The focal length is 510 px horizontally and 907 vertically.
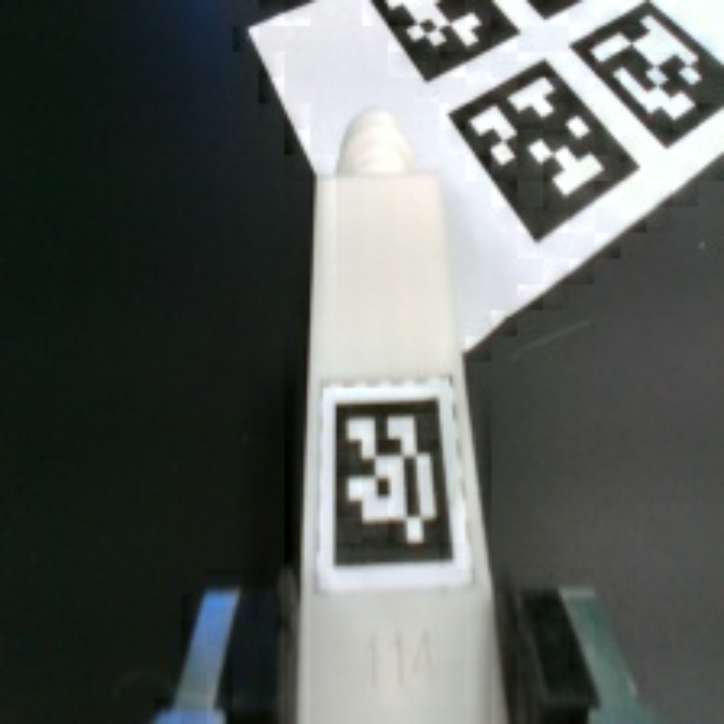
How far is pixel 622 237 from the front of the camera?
16.2 centimetres

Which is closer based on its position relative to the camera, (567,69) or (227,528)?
(227,528)

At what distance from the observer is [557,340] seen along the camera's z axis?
0.474 feet

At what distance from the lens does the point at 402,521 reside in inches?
3.39

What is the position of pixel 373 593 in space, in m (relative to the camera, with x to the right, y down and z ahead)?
(0.001, 0.020, 0.078)

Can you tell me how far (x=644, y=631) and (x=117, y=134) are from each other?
0.614 feet

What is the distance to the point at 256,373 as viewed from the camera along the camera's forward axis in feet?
0.461

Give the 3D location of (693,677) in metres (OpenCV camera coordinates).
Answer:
(0.068, 0.038, 0.107)

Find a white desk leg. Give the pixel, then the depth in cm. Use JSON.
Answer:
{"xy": [389, 357], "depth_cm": 8.5}

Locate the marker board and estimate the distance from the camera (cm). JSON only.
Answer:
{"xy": [551, 114], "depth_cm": 19.0}

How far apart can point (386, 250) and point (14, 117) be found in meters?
0.172

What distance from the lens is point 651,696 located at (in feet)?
0.344

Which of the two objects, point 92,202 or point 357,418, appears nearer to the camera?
point 357,418

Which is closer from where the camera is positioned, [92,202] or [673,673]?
[673,673]

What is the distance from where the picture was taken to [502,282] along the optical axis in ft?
0.507

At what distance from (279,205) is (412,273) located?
88 mm

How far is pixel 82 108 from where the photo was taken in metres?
0.195

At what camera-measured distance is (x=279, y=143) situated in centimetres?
18.4
